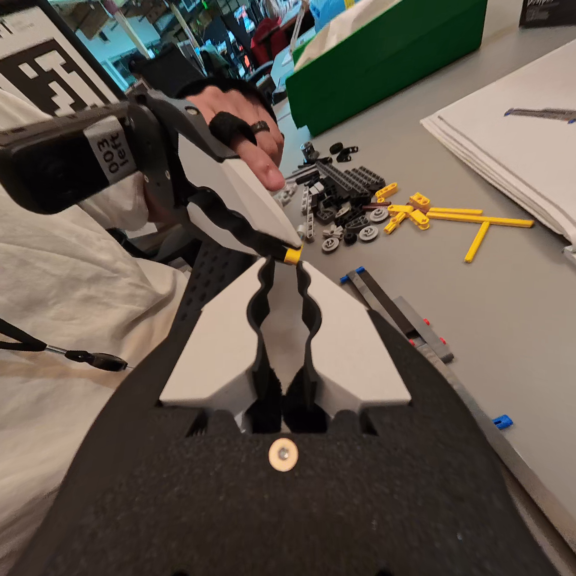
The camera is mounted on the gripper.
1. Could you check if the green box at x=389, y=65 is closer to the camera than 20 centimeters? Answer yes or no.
No
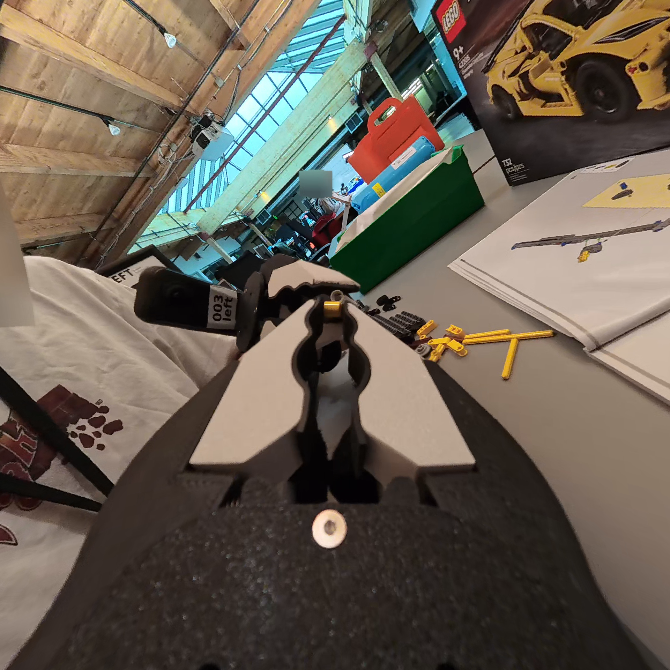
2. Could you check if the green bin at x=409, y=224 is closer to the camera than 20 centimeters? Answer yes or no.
No
